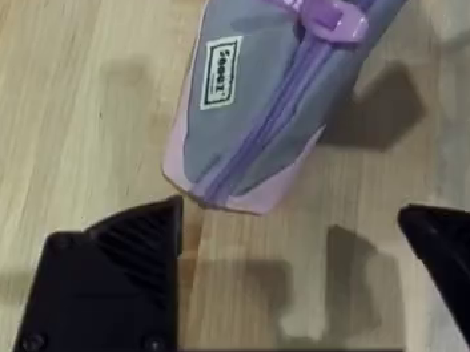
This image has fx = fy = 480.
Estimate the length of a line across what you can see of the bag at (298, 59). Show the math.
Real size ≈ 9.3 cm
Endpoints: (208, 1), (349, 92)
Size in the image = √((349 - 208)² + (92 - 1)²) = 168 px
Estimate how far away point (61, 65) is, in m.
0.308
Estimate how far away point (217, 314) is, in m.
0.276
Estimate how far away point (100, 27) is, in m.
0.316
